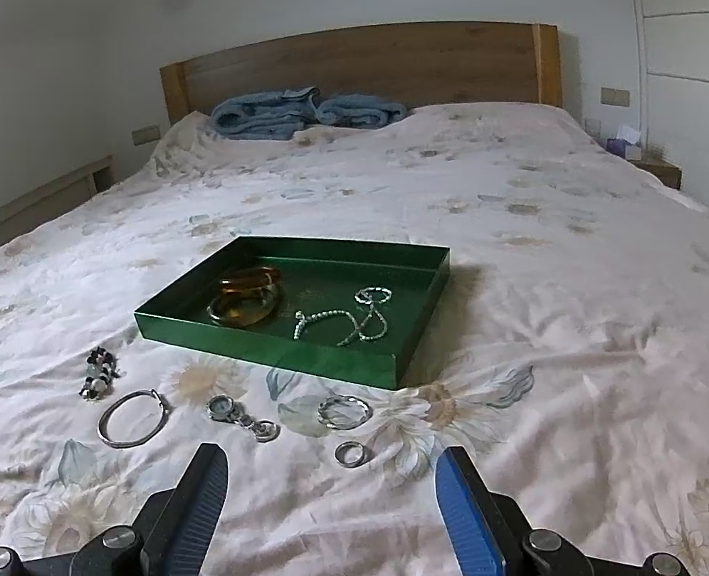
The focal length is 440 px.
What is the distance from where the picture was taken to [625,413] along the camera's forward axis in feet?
0.91

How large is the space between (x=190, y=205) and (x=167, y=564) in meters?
1.02

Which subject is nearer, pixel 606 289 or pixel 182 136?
pixel 606 289

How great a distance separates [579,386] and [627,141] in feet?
5.81

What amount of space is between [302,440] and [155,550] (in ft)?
0.80

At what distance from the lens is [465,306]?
436 millimetres

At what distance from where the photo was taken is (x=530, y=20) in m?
1.62

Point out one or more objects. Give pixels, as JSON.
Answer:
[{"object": "small metal ring", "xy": [351, 453]}]

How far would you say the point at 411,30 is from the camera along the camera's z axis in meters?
1.67

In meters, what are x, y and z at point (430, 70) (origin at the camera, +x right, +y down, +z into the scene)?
(0.333, -0.950, 1.725)

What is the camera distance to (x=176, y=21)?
1.75 meters

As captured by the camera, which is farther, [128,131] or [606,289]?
[128,131]

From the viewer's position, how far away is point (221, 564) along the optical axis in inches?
8.13

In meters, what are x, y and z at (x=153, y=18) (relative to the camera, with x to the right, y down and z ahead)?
(-0.973, -1.394, 1.747)

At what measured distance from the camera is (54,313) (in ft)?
1.77

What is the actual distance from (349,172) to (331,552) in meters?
0.95

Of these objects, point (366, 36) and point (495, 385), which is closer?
point (495, 385)

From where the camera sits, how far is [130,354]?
42.3cm
